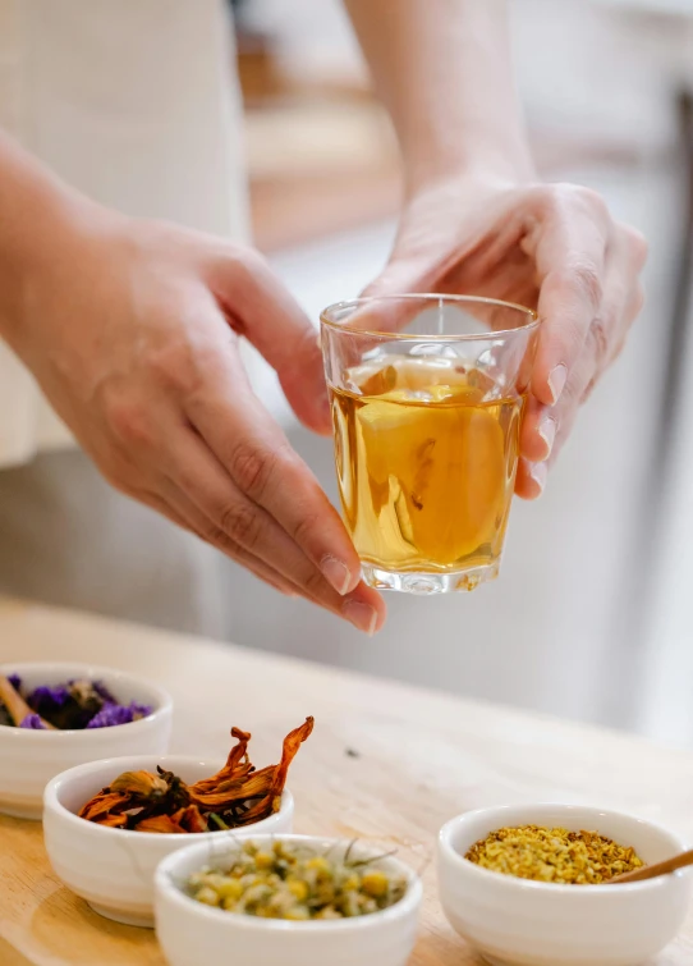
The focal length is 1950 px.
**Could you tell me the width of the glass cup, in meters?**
approximately 0.060 metres

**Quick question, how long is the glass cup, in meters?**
approximately 0.097 metres

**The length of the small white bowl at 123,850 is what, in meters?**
approximately 0.077 metres

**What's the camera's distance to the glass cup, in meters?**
approximately 0.626 metres

